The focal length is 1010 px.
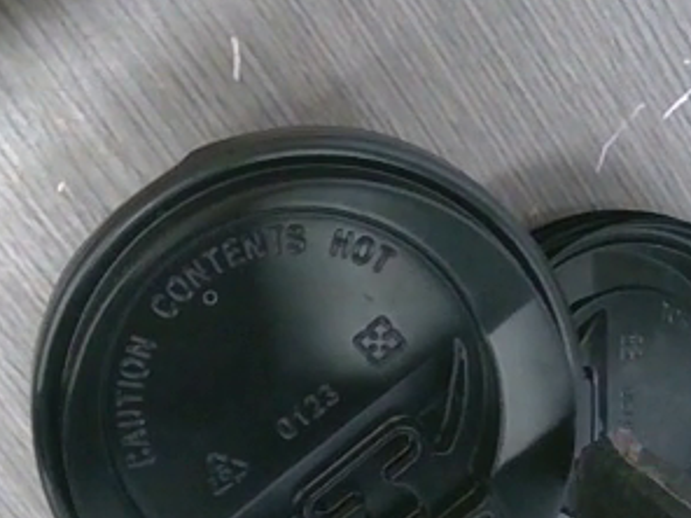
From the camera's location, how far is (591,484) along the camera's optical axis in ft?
0.457

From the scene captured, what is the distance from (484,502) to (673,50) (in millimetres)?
149

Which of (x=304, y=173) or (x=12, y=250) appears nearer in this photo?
(x=304, y=173)

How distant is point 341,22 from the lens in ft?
0.807

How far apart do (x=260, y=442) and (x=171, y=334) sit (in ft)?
0.069

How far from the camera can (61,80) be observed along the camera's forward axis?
23.7cm

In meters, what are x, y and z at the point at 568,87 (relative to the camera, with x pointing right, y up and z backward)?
(0.055, 0.042, -0.257)

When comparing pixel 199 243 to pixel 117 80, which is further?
pixel 117 80

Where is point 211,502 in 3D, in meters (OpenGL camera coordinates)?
(-0.020, -0.037, -0.150)

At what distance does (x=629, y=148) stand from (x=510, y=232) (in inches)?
4.72

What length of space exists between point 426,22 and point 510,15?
0.021 meters

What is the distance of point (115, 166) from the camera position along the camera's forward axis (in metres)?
0.242

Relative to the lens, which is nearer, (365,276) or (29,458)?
(365,276)

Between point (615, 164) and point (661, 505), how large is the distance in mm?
160

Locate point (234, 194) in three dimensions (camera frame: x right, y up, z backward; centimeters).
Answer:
(-1.6, 0.9, -14.6)

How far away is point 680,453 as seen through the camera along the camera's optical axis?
0.252 metres

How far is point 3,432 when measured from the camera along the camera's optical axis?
247 millimetres

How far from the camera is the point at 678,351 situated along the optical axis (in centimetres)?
24.9

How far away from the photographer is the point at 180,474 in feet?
0.489

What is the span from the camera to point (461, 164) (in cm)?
25.6

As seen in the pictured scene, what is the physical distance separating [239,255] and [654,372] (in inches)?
5.45
